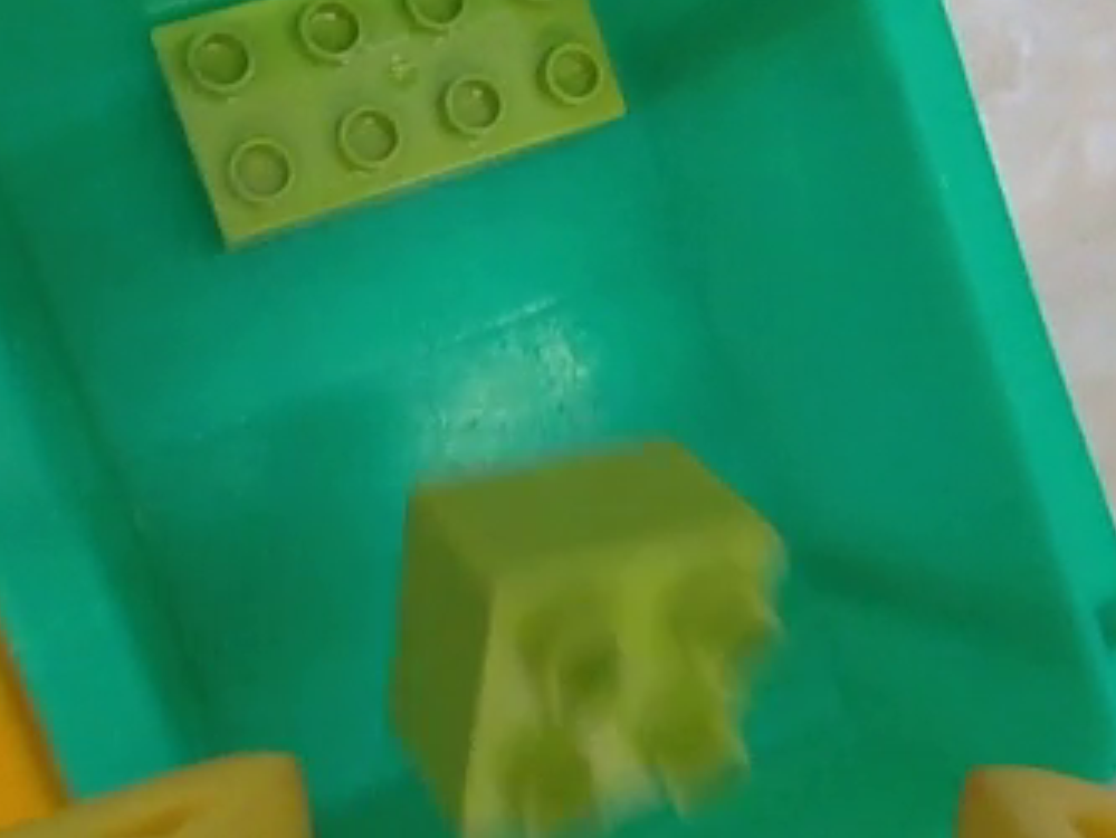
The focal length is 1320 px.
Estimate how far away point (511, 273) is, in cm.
21.6
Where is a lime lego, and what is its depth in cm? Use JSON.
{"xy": [584, 641], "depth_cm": 11.3}
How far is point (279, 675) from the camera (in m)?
0.20
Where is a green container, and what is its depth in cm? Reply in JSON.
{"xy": [946, 373], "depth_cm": 16.6}
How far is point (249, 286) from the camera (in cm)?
20.2
